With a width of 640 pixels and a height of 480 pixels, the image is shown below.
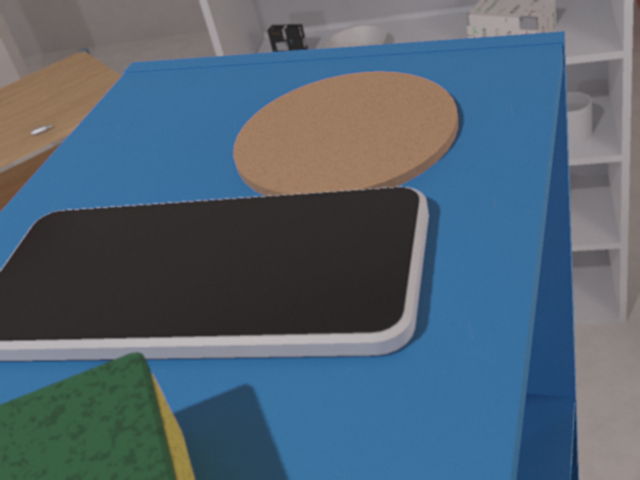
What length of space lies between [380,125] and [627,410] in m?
1.644

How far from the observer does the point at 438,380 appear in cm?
21.7

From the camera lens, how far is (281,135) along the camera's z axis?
1.071 ft

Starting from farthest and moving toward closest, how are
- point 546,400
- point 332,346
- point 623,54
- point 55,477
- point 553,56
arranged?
point 623,54
point 546,400
point 553,56
point 332,346
point 55,477

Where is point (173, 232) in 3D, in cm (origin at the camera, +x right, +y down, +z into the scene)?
(-5.0, -0.3, 28.2)

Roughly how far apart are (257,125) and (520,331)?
156mm

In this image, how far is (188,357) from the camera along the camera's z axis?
0.241 m

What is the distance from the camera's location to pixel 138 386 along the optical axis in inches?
7.55

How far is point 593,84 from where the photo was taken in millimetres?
1875

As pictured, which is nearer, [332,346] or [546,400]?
[332,346]

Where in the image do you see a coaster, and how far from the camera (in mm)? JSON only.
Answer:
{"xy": [347, 134], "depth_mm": 316}

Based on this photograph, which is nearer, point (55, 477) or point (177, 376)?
point (55, 477)

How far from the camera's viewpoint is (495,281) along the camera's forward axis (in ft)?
0.793

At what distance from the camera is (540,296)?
43.8 cm

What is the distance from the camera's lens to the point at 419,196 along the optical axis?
0.268m

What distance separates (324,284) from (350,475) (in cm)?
6.3

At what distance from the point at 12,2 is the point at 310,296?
4.209 meters

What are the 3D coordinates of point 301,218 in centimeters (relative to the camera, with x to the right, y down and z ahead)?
(-0.6, -0.7, 27.2)
